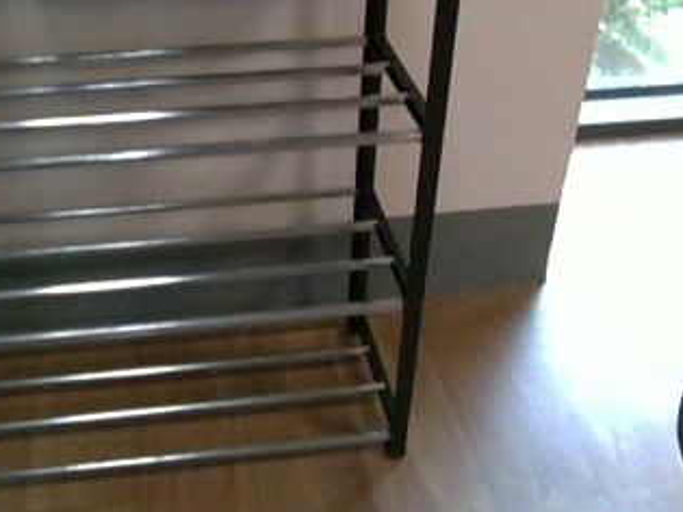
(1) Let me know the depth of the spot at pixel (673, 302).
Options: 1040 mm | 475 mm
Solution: 1040 mm
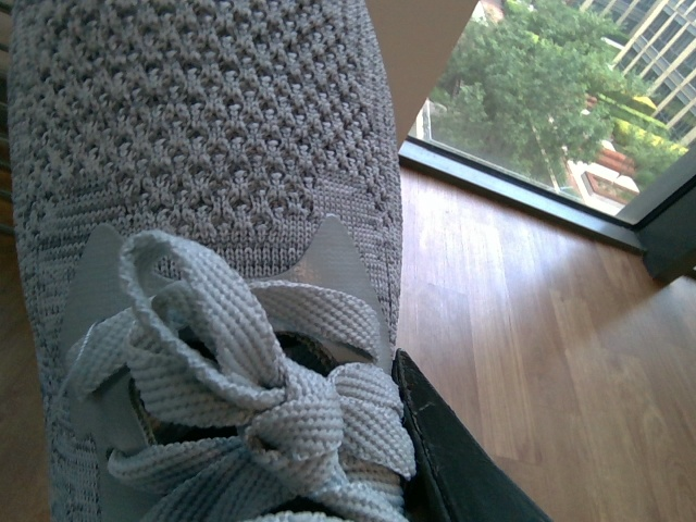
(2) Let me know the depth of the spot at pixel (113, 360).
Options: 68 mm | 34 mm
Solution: 68 mm
